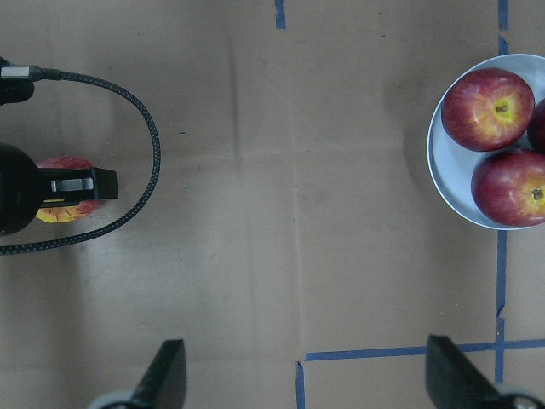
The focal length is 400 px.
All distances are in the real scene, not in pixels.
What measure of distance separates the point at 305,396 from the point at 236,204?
247 mm

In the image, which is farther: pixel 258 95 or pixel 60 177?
pixel 258 95

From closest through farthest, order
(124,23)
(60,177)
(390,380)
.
(60,177) → (124,23) → (390,380)

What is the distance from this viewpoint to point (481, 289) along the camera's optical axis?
18.00 inches

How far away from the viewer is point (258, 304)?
460mm

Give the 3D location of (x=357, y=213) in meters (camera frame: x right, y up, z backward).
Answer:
(0.094, -0.008, -0.445)

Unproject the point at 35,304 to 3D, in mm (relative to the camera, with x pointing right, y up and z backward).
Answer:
(-278, -115, -459)

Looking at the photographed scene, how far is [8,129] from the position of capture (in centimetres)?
43.3

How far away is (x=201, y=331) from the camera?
46.5cm

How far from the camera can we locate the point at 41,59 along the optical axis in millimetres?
422

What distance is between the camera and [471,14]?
414mm

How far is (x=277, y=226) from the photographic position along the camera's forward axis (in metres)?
0.447

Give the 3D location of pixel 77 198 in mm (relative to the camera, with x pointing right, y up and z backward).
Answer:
(-160, 6, -321)

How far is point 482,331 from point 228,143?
1.207 feet

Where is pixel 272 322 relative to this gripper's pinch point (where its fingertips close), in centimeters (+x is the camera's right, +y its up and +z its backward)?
(-1.4, -7.9, -30.3)

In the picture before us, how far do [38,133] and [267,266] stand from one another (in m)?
0.293

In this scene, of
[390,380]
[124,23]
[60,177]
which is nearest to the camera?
[60,177]

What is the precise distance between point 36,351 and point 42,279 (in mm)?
90

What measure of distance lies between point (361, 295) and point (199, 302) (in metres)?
0.188

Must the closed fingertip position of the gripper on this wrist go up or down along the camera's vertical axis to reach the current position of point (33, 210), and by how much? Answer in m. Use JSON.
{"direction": "up", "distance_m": 0.054}

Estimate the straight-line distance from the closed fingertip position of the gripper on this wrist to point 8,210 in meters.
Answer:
0.223

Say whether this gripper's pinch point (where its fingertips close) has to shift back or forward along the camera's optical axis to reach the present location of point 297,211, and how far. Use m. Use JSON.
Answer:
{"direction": "forward", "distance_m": 0.284}

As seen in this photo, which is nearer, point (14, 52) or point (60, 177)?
point (60, 177)

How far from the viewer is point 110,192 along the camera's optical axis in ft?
1.173

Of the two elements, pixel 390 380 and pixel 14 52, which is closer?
pixel 14 52

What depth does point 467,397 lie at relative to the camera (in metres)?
0.113

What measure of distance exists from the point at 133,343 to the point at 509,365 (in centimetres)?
44.9
